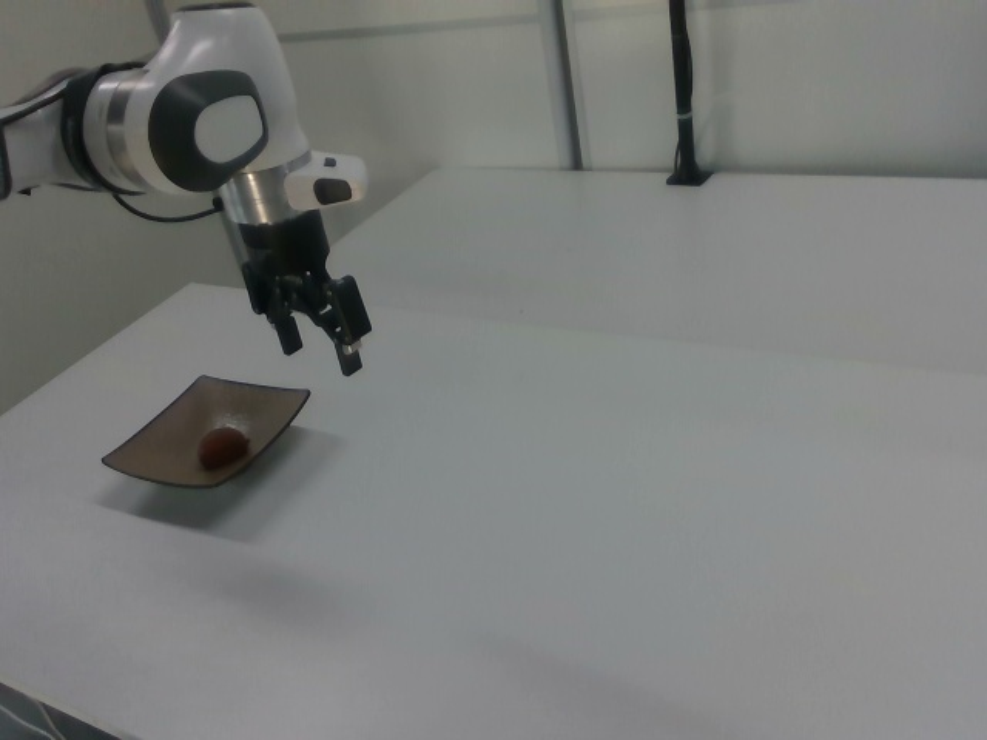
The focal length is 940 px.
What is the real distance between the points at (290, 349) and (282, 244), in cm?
15.9
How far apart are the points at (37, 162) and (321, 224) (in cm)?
24.2
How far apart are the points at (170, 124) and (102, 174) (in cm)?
9.0
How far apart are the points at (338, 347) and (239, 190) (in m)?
0.17
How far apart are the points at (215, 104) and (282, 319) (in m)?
0.29
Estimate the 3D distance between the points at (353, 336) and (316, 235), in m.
0.10
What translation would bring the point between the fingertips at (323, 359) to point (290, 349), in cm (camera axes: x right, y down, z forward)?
-3.7, -1.1, 2.1
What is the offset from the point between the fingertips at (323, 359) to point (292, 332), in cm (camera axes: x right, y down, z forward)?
-3.5, -2.9, 1.7
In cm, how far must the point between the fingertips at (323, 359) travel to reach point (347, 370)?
5.0
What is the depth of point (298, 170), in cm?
81.3
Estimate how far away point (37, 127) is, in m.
0.73
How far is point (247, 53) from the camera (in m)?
0.75
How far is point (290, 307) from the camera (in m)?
0.92
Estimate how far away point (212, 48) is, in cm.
73.3
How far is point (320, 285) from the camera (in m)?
0.87
